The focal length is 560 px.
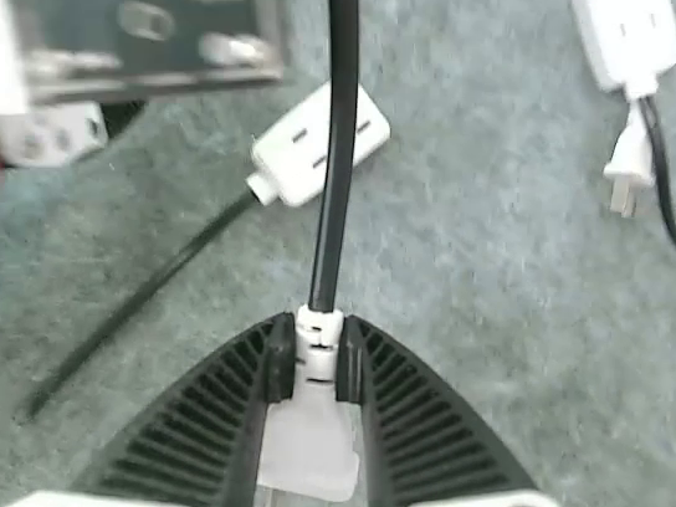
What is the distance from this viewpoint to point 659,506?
253 millimetres

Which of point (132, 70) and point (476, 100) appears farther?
point (476, 100)

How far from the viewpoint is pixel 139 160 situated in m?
0.224

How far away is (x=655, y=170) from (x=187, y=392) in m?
0.225

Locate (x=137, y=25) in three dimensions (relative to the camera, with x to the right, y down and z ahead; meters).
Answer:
(-0.029, -0.034, 0.083)

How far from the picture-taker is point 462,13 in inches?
9.22

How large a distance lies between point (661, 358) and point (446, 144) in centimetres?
13.8

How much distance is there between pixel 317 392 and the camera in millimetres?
127

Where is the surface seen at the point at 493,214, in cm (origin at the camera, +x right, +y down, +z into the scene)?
(6.8, -1.7, 24.0)

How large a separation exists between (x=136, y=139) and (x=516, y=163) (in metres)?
0.158

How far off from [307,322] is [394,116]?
132 millimetres

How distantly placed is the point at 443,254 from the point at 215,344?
0.335 ft

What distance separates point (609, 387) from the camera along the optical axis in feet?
0.816

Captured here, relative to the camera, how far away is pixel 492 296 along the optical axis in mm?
242

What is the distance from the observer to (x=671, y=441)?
253mm

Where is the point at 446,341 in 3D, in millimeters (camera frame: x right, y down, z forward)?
(47, 38, 240)

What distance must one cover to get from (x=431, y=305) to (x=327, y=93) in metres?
0.098

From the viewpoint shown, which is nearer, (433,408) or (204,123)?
(433,408)

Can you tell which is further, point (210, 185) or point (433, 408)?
point (210, 185)

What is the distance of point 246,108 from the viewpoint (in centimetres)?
22.7

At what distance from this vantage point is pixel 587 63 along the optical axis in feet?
0.792
